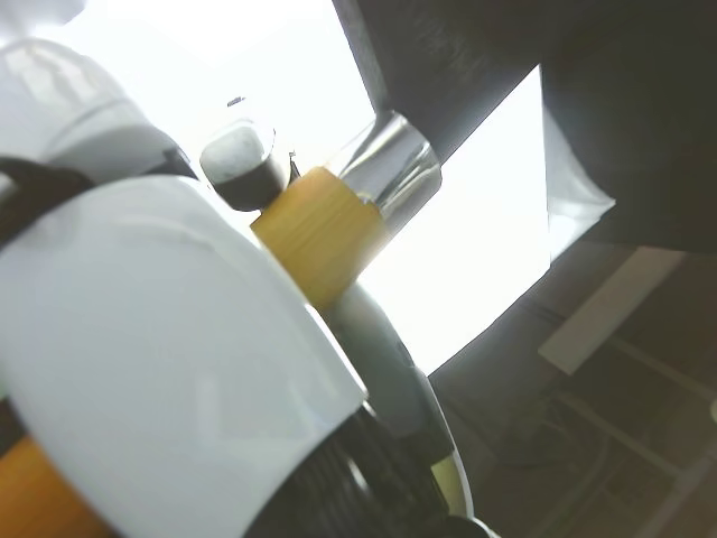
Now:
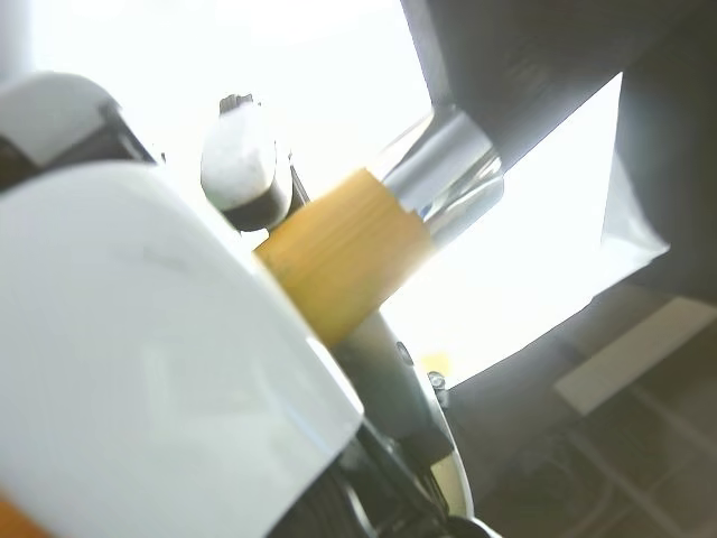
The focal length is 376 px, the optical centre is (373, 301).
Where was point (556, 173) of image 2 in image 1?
[487, 145]
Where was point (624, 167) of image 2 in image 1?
[560, 130]
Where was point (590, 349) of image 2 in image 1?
[568, 309]
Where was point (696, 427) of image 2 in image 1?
[676, 367]
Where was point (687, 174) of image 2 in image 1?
[618, 127]
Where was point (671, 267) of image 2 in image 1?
[621, 220]
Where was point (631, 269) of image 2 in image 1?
[583, 229]
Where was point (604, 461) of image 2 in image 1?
[596, 415]
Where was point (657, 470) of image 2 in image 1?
[646, 414]
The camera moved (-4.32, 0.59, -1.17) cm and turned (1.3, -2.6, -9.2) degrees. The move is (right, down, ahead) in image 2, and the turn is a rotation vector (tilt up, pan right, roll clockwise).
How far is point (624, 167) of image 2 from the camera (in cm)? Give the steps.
Match in image 1: (560, 130)
Lens distortion: too large to triangulate
Depth ≈ 54.2 cm
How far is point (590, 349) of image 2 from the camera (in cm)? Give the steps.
Match in image 1: (568, 309)
Lens distortion: small
With the camera's turn undone = (568, 309) rotated by (-1.3, 2.6, 9.2) degrees = (586, 351)
Disparity in x = 586 - 590 = -4 px, too small to triangulate
Depth ≈ 199.2 cm
